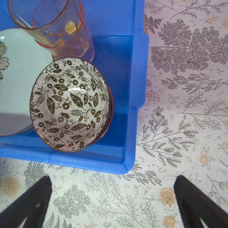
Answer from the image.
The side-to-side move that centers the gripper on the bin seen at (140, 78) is 3.6 centimetres right.
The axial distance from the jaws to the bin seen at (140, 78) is 9.7 centimetres.
